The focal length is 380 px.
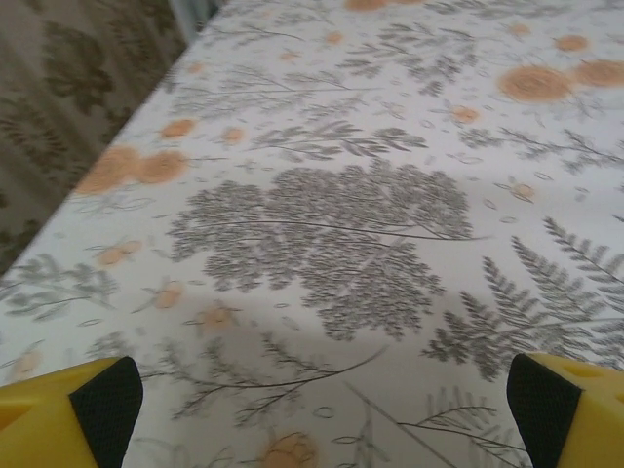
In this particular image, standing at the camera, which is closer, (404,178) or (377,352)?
(377,352)

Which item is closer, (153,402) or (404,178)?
(153,402)

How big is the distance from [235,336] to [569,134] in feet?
0.673

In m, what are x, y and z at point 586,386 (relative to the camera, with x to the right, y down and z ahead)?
(0.051, 0.028, 0.070)

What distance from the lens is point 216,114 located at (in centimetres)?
27.0

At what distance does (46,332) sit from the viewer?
0.181 meters

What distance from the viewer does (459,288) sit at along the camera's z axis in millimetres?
162

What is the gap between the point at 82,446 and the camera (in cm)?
7.2

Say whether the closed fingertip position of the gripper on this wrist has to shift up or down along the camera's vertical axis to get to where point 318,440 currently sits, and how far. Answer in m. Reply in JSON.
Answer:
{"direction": "down", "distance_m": 0.039}

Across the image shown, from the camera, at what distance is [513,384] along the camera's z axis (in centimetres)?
9.1

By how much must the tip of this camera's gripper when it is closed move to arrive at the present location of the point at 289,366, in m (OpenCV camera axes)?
(-0.012, 0.019, 0.060)

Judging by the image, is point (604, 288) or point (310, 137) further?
point (310, 137)

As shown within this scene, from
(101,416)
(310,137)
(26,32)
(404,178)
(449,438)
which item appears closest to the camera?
(101,416)

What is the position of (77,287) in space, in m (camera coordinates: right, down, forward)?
(-0.123, 0.027, 0.195)

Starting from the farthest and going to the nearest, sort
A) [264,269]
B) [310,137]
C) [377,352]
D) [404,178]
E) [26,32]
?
[26,32]
[310,137]
[404,178]
[264,269]
[377,352]

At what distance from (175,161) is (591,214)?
0.232 meters

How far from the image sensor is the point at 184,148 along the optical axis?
0.825 ft

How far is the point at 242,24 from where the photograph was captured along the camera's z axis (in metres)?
0.354

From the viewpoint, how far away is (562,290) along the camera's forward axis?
155mm

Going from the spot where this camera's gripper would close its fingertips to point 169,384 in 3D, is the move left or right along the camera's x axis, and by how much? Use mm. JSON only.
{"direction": "left", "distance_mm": 62}

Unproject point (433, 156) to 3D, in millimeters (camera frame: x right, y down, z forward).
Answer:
(66, -44, 212)

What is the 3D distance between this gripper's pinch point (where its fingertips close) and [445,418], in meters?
0.067

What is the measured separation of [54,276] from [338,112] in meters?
0.192

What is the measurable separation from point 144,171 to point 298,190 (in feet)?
0.352

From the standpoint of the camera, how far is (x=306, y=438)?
136 millimetres

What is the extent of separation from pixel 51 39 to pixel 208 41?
0.400ft

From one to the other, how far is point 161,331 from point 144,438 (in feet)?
0.145
